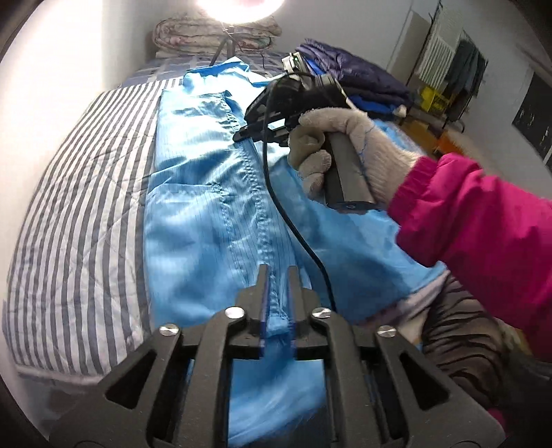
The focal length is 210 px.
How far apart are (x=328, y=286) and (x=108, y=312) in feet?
0.725

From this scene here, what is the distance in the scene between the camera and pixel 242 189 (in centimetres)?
25.4

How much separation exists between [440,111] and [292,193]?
2.754 metres

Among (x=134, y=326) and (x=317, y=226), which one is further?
(x=317, y=226)

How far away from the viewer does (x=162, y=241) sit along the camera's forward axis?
18.6 centimetres

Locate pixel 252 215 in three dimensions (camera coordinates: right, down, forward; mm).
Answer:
(-27, -2, 235)

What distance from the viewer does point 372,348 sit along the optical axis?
62 mm

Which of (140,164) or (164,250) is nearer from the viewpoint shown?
(164,250)

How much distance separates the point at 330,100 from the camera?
0.634 feet

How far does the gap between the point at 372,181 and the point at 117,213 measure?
0.927 feet

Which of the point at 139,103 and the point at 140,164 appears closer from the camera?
the point at 140,164

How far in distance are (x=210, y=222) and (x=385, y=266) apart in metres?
0.214

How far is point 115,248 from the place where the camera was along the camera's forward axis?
183mm

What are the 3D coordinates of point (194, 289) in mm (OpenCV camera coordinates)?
(-72, 63, 171)

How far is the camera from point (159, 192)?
0.215 meters

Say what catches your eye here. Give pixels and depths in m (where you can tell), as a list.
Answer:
- grey-and-white striped bed cover (86, 192)
- folded floral quilt (193, 37)
- black cable (292, 226)
- large light-blue pinstriped garment (206, 192): 0.239 m
- bright lamp (238, 7)

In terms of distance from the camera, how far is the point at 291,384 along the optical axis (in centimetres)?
14.0

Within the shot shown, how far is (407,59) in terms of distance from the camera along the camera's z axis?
5.411ft
